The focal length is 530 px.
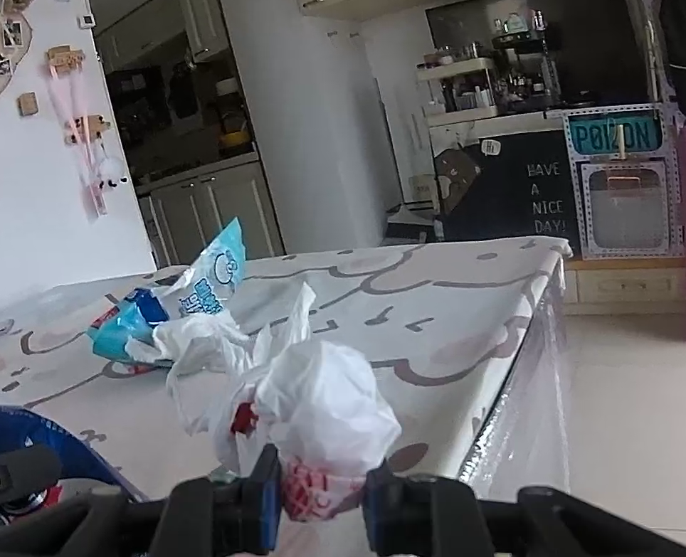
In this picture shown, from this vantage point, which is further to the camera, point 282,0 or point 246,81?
point 246,81

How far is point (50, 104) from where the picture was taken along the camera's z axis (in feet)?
4.171

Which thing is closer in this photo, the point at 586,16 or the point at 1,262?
the point at 1,262

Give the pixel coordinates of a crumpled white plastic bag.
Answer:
(322,407)

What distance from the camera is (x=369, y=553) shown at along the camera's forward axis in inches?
8.08

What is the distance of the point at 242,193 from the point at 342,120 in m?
0.684

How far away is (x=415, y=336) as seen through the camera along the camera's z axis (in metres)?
0.432

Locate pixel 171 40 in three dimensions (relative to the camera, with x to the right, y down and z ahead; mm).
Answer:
(-970, -1396, 2739)

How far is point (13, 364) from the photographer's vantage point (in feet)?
2.065

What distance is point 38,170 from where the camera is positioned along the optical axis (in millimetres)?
1248

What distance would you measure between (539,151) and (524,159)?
0.246 feet

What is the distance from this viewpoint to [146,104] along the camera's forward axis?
3439 millimetres

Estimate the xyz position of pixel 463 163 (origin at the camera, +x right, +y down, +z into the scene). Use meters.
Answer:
(0.513, -0.496, 2.192)

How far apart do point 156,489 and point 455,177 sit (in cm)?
211.2

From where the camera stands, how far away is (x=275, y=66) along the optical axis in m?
2.353

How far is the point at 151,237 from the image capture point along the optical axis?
320.9 cm

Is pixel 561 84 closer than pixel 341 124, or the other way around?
pixel 561 84

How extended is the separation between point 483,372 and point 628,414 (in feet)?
4.390
